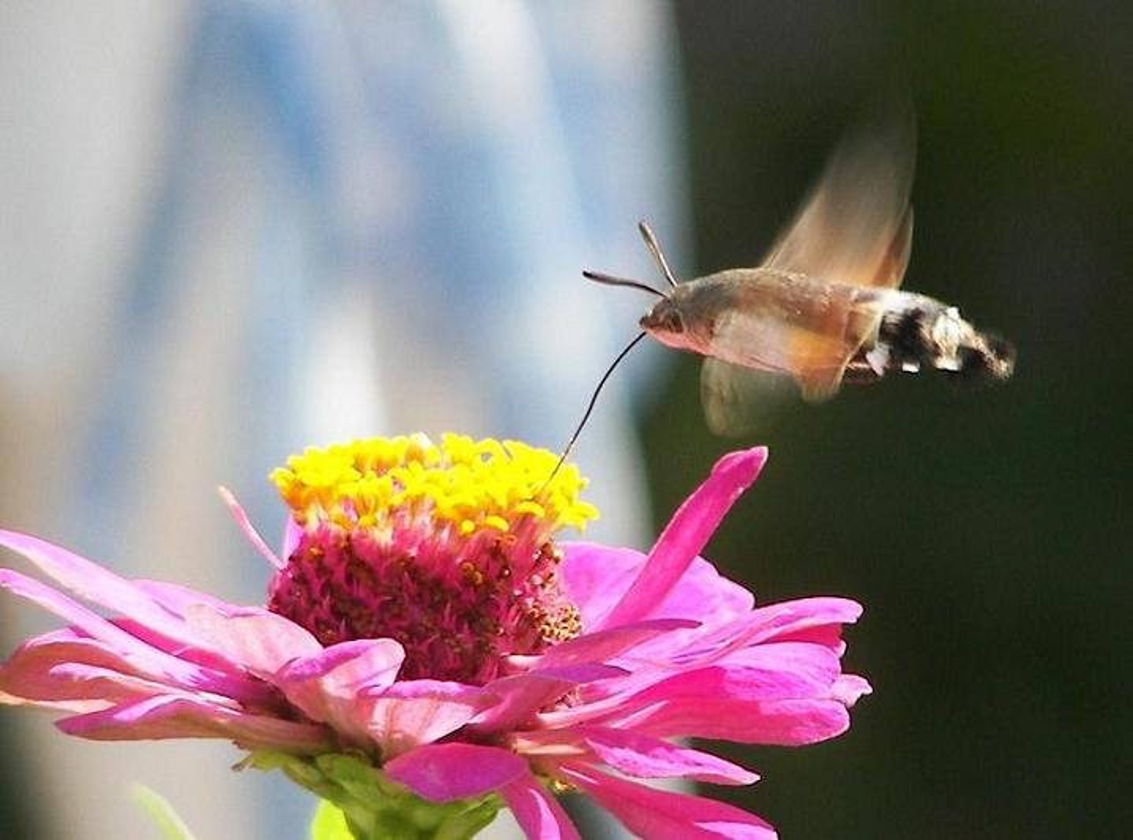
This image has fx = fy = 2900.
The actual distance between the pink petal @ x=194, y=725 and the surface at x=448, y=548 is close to 0.047 m.
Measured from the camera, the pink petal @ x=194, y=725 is 0.283 m away.
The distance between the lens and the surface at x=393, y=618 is 0.314 m.
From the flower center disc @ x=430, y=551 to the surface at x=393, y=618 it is 0.010 m.
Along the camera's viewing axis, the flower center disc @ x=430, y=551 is 0.320 m out.
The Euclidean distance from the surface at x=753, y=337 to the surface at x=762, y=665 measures 0.038 m.
